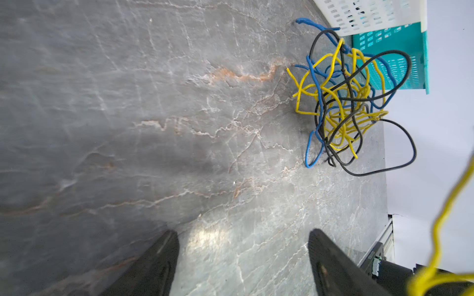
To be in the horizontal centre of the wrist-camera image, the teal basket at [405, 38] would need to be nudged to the left.
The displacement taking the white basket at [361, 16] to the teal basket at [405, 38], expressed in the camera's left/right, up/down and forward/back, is 0.107 metres to the right, 0.001 metres down and 0.045 metres forward.
